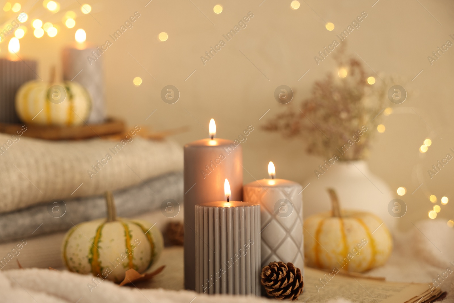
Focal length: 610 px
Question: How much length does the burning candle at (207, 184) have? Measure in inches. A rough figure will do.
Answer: 7

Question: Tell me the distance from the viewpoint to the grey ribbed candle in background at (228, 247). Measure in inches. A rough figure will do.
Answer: 24

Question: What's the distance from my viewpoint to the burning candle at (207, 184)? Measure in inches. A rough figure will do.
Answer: 26

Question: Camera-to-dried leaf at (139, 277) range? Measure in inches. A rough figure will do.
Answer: 26

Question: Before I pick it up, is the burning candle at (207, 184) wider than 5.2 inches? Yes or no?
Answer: No.

